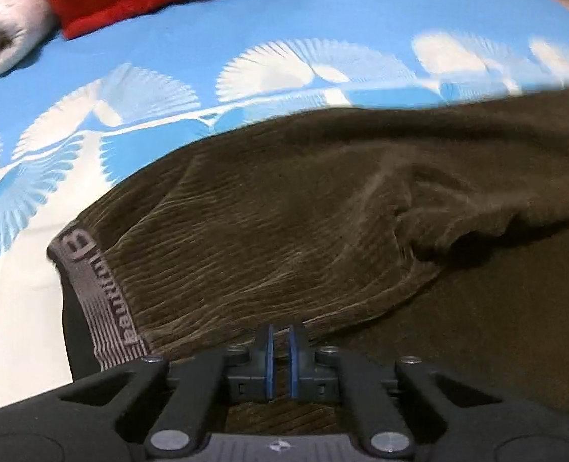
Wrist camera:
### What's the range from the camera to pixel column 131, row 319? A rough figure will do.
27 centimetres

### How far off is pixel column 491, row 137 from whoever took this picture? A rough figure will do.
37 centimetres

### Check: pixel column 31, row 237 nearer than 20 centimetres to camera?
no

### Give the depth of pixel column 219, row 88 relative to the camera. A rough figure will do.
47 centimetres

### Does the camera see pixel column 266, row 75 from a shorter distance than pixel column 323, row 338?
no

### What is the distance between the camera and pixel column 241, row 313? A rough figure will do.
27 centimetres

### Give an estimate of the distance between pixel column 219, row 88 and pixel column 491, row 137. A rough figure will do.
35 centimetres

